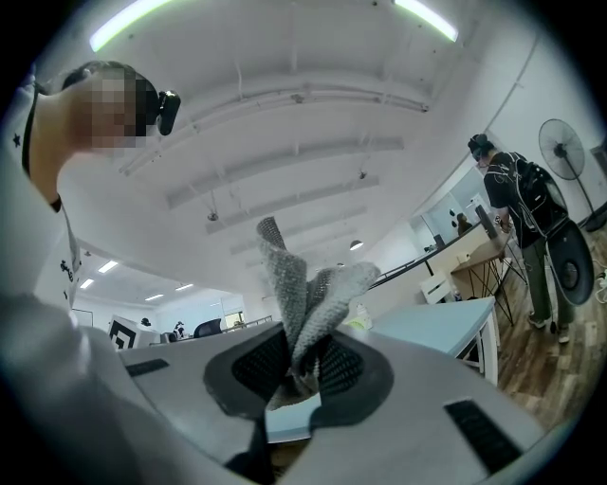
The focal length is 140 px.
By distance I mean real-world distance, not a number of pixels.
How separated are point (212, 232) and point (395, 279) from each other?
4.152 meters

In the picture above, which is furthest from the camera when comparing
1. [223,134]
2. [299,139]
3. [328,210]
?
[328,210]

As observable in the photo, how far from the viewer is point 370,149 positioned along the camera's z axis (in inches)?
108.15

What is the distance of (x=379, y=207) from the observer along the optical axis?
4711 mm

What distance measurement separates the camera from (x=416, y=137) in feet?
7.816

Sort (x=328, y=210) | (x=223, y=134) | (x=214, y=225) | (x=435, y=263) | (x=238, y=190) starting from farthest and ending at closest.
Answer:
(x=328, y=210), (x=214, y=225), (x=238, y=190), (x=223, y=134), (x=435, y=263)

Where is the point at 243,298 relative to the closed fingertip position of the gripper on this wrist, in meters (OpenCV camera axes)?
(-2.345, 1.993, 5.056)

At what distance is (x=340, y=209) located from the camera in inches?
191.53

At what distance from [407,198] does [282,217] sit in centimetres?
372.4

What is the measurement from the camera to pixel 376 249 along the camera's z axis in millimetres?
5948

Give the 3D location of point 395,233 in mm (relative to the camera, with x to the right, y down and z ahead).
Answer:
(3353, -477, 4650)

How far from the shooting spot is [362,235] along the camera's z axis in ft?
20.849

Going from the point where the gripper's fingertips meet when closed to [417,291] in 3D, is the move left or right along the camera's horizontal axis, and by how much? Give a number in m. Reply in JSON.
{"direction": "right", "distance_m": 1.053}

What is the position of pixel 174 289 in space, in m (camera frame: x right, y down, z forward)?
(-4.635, 1.546, 4.011)

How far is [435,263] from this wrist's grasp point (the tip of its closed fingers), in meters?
1.748

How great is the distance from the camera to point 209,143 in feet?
5.376

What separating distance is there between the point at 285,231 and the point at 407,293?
4214 millimetres

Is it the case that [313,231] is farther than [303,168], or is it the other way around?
[313,231]

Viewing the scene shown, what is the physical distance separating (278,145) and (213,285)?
152.44 inches

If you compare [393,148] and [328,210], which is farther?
[328,210]

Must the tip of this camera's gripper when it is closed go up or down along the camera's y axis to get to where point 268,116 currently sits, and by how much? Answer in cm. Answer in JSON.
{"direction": "up", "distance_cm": 197.3}

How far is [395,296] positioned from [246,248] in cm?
461.7

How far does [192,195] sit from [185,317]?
517.9cm

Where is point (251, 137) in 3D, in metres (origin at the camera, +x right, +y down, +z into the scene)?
(-0.822, -1.735, 1.878)

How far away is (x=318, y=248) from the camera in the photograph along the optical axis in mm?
6512

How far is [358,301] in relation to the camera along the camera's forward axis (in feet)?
3.520

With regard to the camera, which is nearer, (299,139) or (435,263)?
(435,263)
